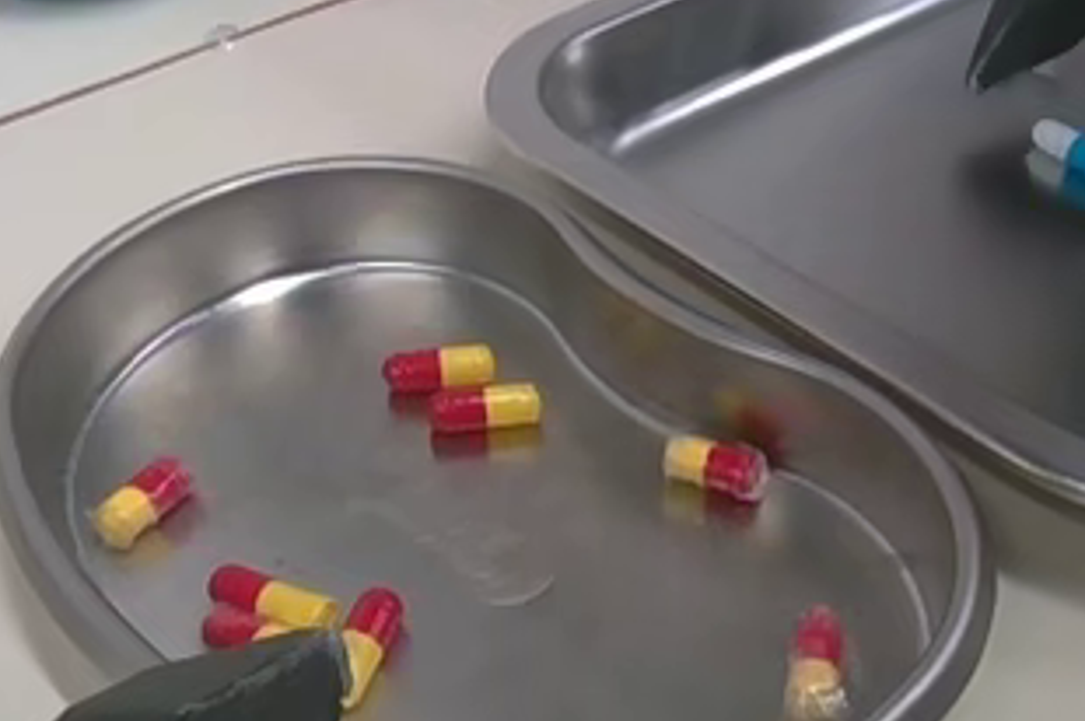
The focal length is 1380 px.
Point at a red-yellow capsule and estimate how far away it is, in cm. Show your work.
Pixel: (159, 484)
Edge pixels: (99, 537), (184, 469)
Size in the image = √((184 - 99)² + (537 - 469)²) = 109 px
True size ≈ 1.8 cm
Depth = focal length × true size / size in the image = 1380 × 1.8 / 109 = 22.8 cm
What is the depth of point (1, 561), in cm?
22.7
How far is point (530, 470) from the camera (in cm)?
24.4
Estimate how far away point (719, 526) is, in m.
0.233
